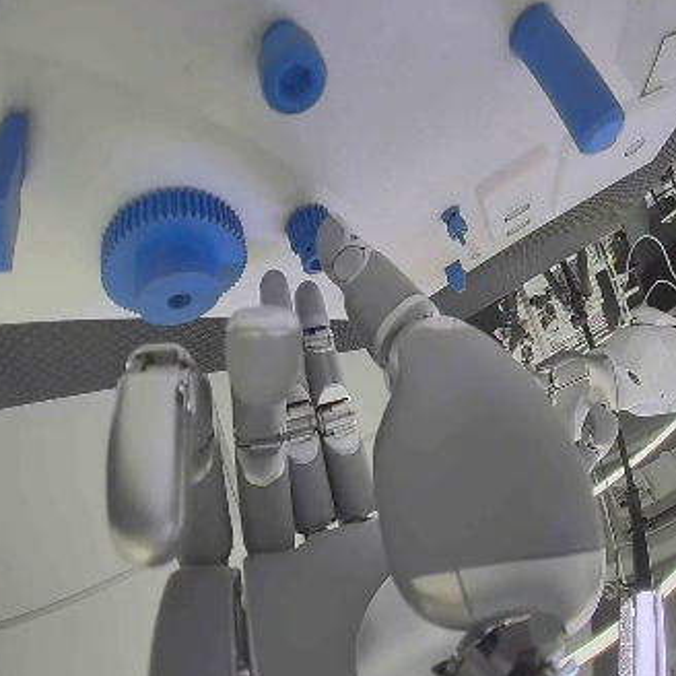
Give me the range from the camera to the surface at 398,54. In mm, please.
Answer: 66 mm
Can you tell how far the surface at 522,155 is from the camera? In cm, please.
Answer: 13.2 cm
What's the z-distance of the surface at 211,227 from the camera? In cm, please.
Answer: 9.9 cm
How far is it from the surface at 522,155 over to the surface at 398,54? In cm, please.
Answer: 11.7 cm
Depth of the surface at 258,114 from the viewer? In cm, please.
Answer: 7.4 cm
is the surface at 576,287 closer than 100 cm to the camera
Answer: yes
